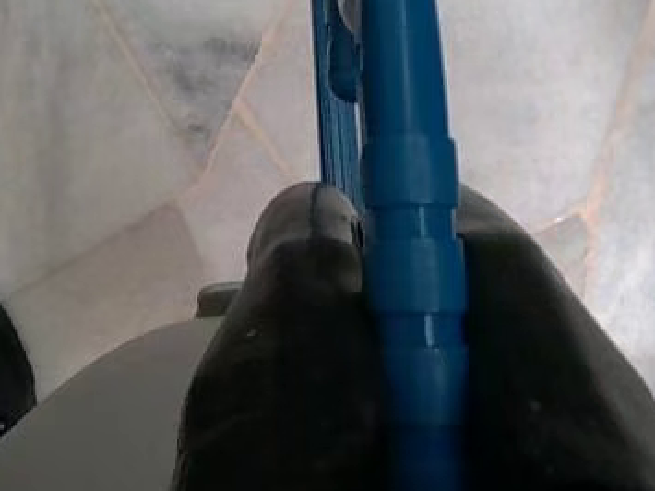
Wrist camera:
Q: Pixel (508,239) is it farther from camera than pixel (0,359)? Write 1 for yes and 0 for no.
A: 0
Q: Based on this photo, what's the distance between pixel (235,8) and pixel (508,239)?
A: about 553 mm
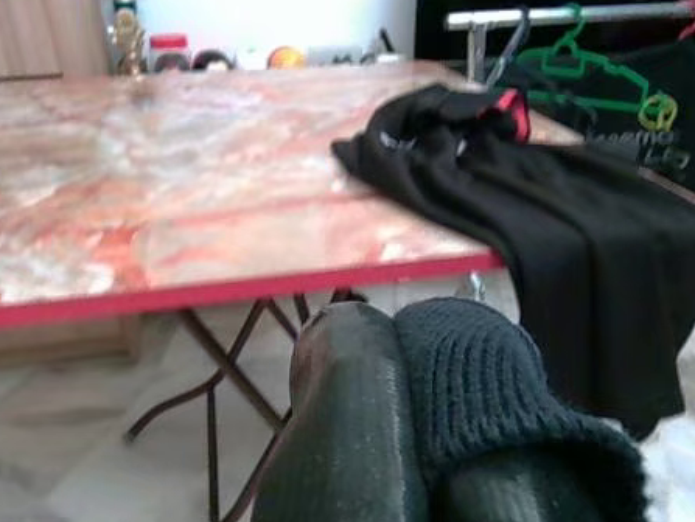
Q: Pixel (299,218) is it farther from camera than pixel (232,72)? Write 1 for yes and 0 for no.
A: 0
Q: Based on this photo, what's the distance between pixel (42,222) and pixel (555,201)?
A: about 429 mm
